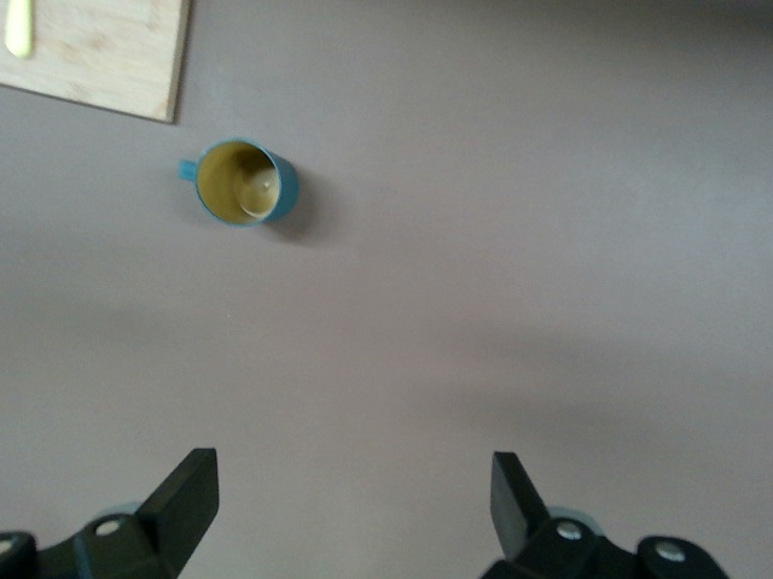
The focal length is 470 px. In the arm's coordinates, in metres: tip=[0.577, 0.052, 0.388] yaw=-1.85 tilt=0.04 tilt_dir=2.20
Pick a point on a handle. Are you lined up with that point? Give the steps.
Handle: pixel (186, 169)
Going straight down, the gripper lands at: (385, 293)
Error right in the image ≈ -0.190 m
Error up in the image ≈ 0.137 m
Image right, in the arm's axes = (cos(yaw), sin(yaw)) = (cos(-1.85), sin(-1.85)) = (-0.276, -0.961)
Image up, in the arm's axes = (-sin(yaw), cos(yaw)) = (0.961, -0.276)
Move = error right * image right + error up * image up = -0.190 * (-0.276, -0.961) + 0.137 * (0.961, -0.276) = (0.184, 0.145) m
Goal = tip + move = (0.577, 0.052) + (0.184, 0.145) = (0.761, 0.197) m
Distance to move = sqrt(0.184^2 + 0.145^2) = 0.234 m
Lined up (within 0.02 m)? 0.234 >= 0.02, so no
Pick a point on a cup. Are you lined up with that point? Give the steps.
Cup: pixel (245, 183)
Going straight down, the gripper lands at: (385, 293)
Error right in the image ≈ -0.155 m
Error up in the image ≈ 0.127 m
Image right, in the arm's axes = (cos(yaw), sin(yaw)) = (cos(-1.85), sin(-1.85)) = (-0.276, -0.961)
Image up, in the arm's axes = (-sin(yaw), cos(yaw)) = (0.961, -0.276)
Move = error right * image right + error up * image up = -0.155 * (-0.276, -0.961) + 0.127 * (0.961, -0.276) = (0.165, 0.114) m
Goal = tip + move = (0.577, 0.052) + (0.165, 0.114) = (0.742, 0.166) m
Distance to move = sqrt(0.165^2 + 0.114^2) = 0.201 m
Lined up (within 0.02 m)? 0.201 >= 0.02, so no
